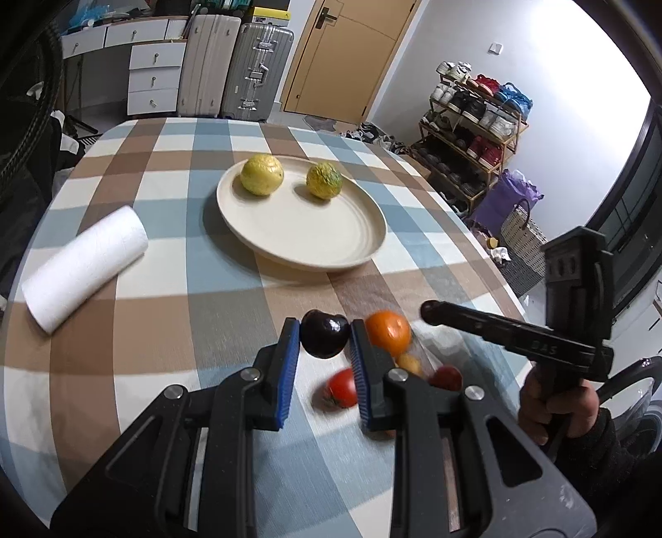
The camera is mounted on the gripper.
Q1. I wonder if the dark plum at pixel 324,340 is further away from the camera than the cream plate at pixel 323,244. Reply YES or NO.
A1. NO

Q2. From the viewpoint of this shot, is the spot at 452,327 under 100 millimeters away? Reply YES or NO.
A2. NO

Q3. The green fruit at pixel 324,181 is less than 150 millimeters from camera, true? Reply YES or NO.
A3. NO

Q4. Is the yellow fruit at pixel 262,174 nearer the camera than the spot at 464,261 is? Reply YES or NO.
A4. YES

